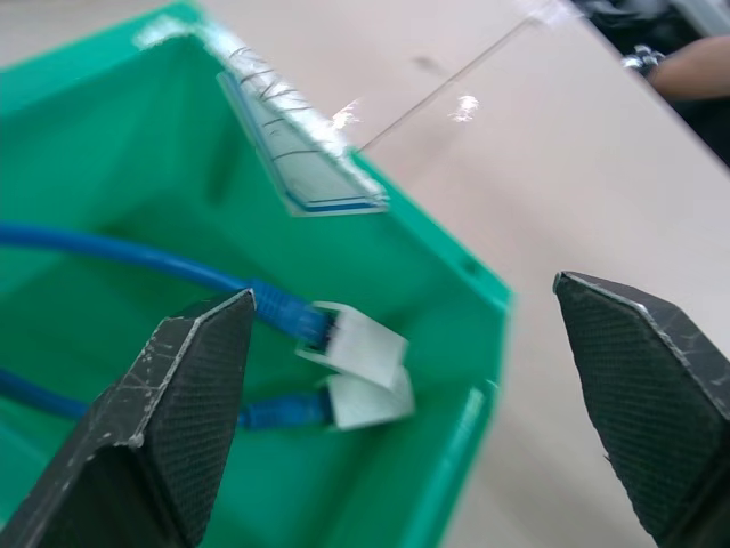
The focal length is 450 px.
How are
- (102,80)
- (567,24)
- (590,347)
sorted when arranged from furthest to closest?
(567,24) > (102,80) > (590,347)

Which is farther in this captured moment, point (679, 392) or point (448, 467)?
point (448, 467)

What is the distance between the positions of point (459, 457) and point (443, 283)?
0.199 ft

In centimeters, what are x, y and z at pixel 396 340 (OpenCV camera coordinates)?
(1.3, 2.7, 18.9)

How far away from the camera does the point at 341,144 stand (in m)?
0.157

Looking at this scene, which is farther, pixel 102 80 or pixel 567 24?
pixel 567 24

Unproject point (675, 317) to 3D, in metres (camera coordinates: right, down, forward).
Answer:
(0.049, 0.007, 0.070)

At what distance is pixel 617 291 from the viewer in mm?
82

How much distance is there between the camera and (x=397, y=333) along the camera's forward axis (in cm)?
19.1

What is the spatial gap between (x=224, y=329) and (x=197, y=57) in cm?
11.7

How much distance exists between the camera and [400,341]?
0.621 feet

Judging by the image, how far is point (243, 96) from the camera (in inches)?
6.16

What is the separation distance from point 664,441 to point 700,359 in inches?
0.53

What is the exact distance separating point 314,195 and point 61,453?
13.0 centimetres

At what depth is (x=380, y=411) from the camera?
0.184 m

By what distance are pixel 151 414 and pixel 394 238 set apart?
0.389ft

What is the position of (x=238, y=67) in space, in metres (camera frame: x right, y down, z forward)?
(-0.042, -0.070, 0.152)

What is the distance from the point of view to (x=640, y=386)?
0.071 m

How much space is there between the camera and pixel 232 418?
0.084 m

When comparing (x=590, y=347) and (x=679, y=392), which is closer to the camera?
(x=679, y=392)

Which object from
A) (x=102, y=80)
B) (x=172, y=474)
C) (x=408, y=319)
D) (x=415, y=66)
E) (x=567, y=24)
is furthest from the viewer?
(x=567, y=24)

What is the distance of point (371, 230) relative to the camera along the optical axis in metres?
0.168
